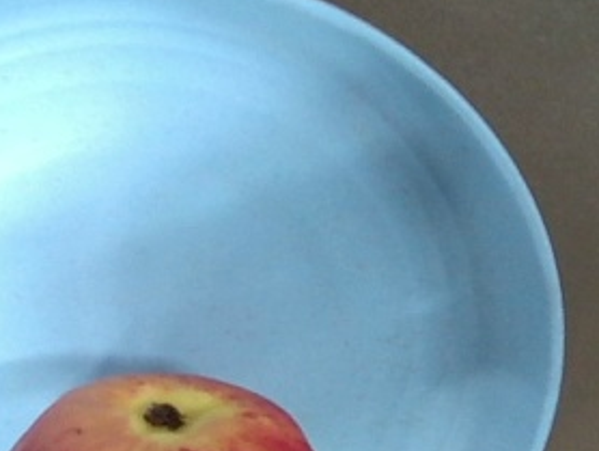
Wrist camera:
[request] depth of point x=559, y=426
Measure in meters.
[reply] 0.237
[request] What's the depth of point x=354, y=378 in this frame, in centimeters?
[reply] 21.1
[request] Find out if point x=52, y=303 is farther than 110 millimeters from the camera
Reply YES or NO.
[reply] YES
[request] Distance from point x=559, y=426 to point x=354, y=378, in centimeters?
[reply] 6.6
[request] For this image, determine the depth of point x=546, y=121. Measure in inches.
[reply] 7.9
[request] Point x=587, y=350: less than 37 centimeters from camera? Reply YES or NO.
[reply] YES
